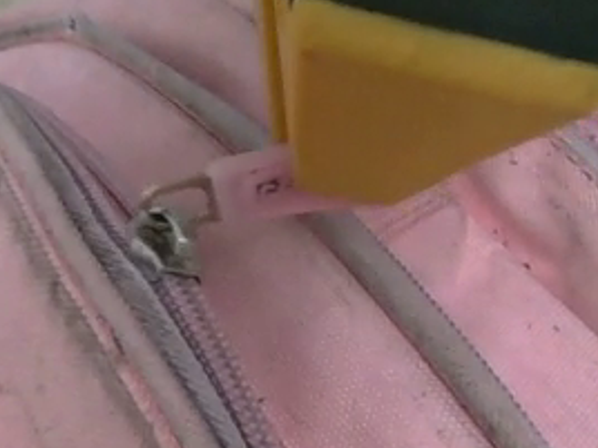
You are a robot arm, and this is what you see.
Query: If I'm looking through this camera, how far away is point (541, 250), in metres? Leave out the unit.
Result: 0.151
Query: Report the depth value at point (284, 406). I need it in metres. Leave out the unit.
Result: 0.120
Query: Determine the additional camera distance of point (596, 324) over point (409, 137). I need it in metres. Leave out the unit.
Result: 0.044
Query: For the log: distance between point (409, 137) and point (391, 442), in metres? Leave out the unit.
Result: 0.042
